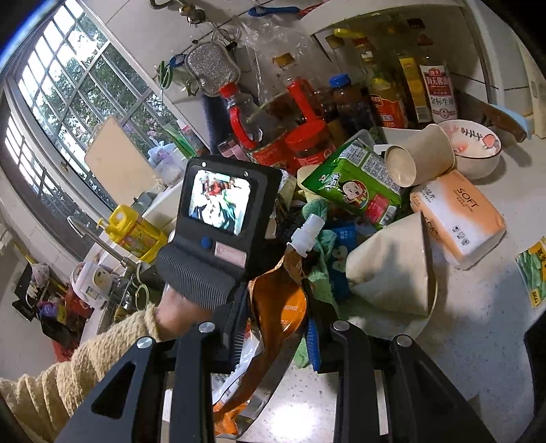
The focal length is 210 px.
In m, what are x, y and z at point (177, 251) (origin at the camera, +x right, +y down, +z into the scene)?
(-0.086, 0.014, 0.170)

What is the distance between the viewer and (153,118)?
65.1 cm

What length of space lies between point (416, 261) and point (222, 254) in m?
0.16

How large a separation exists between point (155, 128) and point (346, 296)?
2.948ft

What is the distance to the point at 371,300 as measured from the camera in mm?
186

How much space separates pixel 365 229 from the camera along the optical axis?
226 mm

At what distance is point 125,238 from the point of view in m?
0.57

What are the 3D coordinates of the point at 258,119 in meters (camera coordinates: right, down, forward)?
(-0.030, -0.217, 0.343)

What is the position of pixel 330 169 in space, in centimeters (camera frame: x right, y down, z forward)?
(7.1, -8.5, 25.1)

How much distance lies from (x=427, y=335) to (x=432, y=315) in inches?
0.88

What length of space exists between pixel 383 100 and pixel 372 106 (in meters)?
0.03

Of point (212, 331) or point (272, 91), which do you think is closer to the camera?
point (212, 331)

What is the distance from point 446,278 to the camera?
0.17 metres

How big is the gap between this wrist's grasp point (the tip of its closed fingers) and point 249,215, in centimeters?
5.8

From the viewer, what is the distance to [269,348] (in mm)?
92

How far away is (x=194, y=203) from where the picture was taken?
0.551 ft

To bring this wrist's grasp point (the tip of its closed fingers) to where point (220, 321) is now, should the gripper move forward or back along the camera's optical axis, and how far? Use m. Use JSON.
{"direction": "back", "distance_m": 0.049}

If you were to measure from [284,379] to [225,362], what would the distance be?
0.619 feet

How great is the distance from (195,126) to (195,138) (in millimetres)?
46

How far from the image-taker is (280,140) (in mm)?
359

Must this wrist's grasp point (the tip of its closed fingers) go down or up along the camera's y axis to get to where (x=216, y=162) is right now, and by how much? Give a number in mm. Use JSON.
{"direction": "up", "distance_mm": 97}

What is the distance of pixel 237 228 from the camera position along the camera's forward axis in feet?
0.50

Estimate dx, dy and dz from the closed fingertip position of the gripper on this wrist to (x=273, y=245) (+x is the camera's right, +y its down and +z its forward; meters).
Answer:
(-0.002, -0.029, 0.055)

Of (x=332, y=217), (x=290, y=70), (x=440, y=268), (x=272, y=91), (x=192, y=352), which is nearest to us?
(x=192, y=352)

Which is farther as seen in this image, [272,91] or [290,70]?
[272,91]

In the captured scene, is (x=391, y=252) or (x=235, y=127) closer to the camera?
(x=391, y=252)

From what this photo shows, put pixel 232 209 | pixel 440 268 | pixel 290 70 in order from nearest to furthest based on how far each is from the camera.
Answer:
pixel 232 209, pixel 440 268, pixel 290 70
